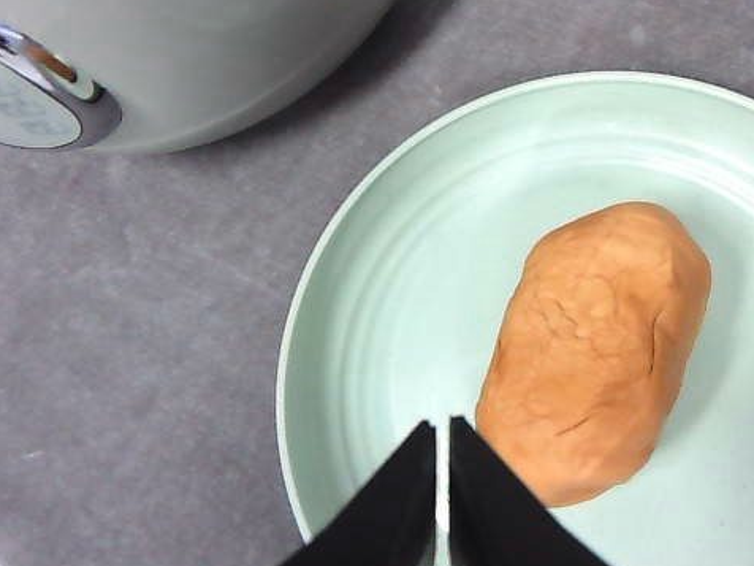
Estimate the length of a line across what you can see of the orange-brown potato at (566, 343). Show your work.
Physical size ≈ 5.0 cm
Edges: (502, 323), (680, 380)
Size in the image = √((680 − 502)² + (380 − 323)²) = 187 px
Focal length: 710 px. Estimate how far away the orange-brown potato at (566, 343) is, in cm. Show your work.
Distance = focal length × physical size ÷ size in the image = 710 × 5.0 ÷ 187 = 19.0 cm
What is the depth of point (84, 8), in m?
0.204
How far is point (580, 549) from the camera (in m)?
0.082
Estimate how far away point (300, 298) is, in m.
0.246
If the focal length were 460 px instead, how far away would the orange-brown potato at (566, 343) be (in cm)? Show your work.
Distance = focal length × physical size ÷ size in the image = 460 × 5.0 ÷ 187 = 12.3 cm
